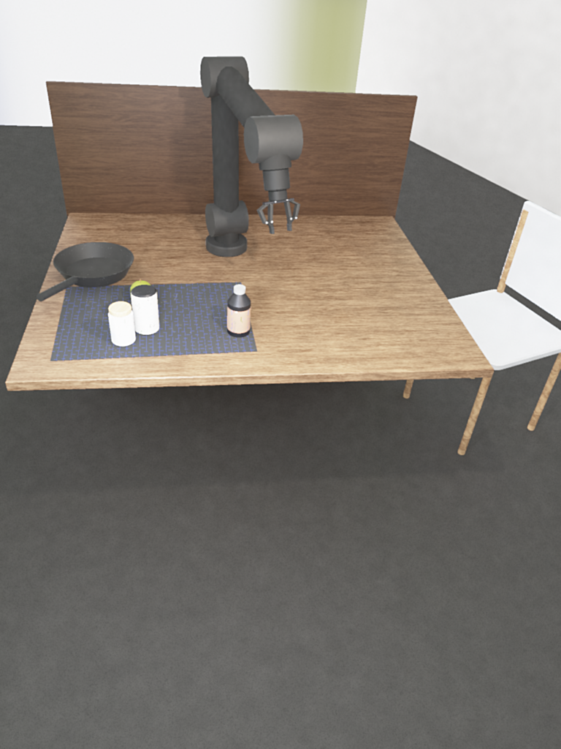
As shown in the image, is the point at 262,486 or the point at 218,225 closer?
the point at 218,225

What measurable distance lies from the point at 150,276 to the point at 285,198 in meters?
0.553

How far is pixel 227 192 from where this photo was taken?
1903 mm

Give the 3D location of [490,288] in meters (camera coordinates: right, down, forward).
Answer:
(1.238, -0.506, 3.524)

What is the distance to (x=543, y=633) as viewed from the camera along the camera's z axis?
180.7 centimetres

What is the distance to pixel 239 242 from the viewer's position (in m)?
2.019

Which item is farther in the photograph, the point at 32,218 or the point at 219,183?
the point at 32,218

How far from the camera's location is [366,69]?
244.12 inches

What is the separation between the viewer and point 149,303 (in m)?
1.555

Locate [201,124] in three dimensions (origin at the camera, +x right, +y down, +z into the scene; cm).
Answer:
(-27.2, -86.5, 207.3)

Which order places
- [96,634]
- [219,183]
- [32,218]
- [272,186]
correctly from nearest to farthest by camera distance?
[272,186] < [96,634] < [219,183] < [32,218]

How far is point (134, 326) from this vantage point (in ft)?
5.286

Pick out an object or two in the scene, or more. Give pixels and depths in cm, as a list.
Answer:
- can (144, 309): 156.0 cm
- pan (90, 266): 188.4 cm

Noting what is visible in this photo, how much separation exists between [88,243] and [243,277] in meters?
0.515

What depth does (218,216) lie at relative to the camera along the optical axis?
6.318ft

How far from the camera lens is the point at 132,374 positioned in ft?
4.846

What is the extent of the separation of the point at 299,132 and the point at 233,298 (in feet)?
1.450

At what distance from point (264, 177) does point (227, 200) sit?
0.424m
